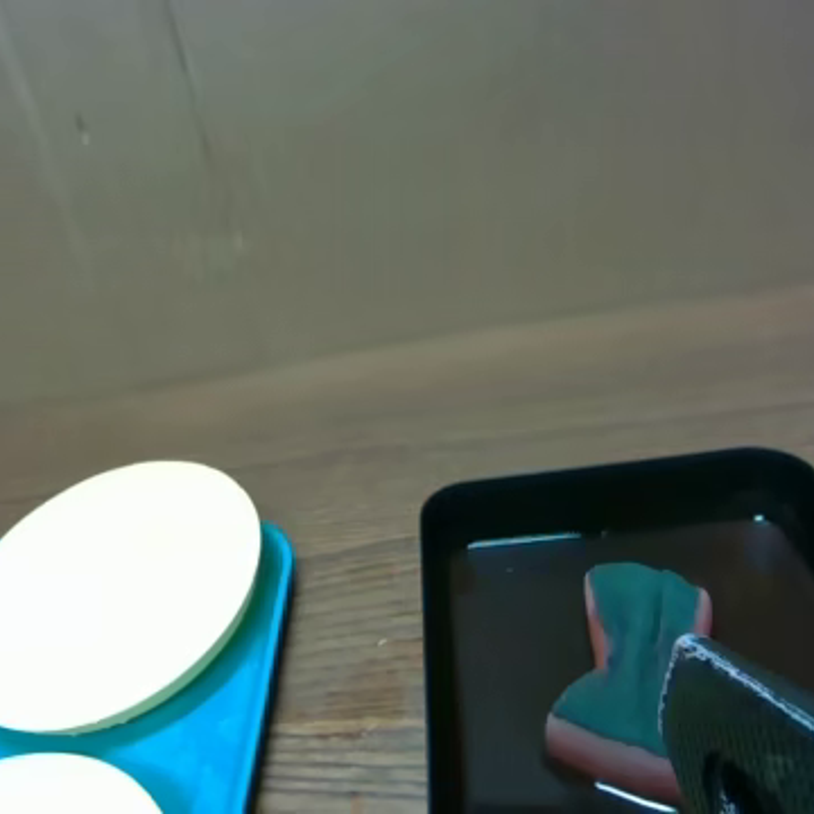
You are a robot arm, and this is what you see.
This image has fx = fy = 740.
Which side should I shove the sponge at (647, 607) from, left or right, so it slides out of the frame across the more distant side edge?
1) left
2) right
2) right
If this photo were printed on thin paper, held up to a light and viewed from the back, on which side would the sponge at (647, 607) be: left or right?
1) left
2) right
1) left
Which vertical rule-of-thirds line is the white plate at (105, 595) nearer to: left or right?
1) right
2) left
2) left
